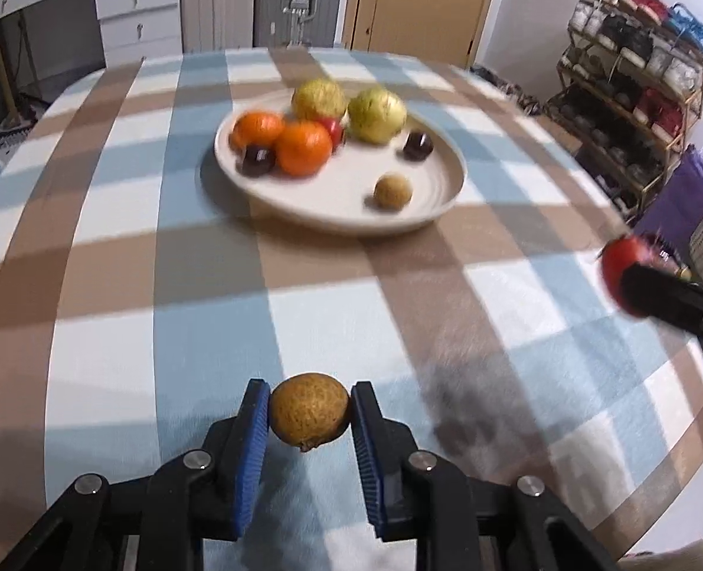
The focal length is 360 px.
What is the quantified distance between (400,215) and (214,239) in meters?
0.130

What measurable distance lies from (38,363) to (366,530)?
0.193 metres

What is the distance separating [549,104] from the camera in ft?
4.733

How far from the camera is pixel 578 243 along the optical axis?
297 mm

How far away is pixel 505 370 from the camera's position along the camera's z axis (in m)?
0.198

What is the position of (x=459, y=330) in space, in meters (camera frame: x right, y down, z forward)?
(0.065, 0.026, 0.210)

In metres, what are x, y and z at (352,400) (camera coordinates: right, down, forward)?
(0.001, 0.039, 0.119)

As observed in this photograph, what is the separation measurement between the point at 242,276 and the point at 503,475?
0.603ft

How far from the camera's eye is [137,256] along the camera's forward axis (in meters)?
0.200

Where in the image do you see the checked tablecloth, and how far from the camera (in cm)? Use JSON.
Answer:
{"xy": [124, 317], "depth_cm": 17.3}

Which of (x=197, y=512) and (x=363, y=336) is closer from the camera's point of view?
(x=197, y=512)

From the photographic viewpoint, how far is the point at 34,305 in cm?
16.1

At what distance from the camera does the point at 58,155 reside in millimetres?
253

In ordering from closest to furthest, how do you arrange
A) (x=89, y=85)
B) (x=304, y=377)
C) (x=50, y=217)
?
(x=304, y=377) < (x=50, y=217) < (x=89, y=85)

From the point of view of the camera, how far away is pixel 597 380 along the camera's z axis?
207mm

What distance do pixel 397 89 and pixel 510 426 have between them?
16.70 inches

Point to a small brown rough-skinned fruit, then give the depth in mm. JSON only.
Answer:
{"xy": [310, 410], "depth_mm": 109}

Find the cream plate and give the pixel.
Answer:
[443, 205]

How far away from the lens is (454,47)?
202.3 centimetres

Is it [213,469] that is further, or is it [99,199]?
[99,199]
